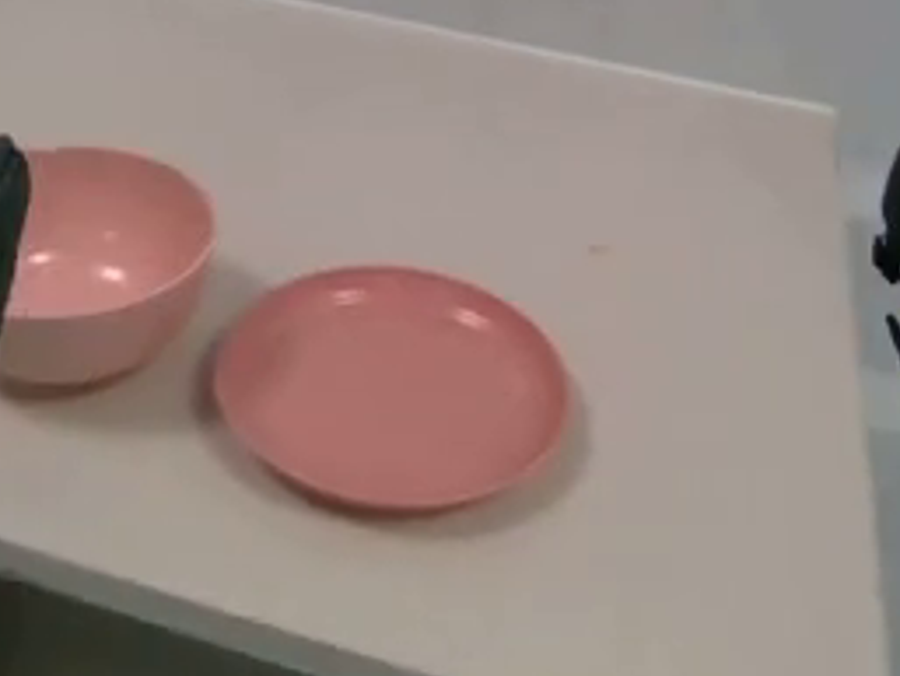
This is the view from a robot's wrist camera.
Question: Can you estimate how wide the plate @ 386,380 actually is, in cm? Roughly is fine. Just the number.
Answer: 16

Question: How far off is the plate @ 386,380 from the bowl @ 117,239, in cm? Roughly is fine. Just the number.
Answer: 16

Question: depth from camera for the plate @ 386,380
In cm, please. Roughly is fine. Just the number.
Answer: 53

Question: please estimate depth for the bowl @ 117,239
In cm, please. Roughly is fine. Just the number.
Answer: 58

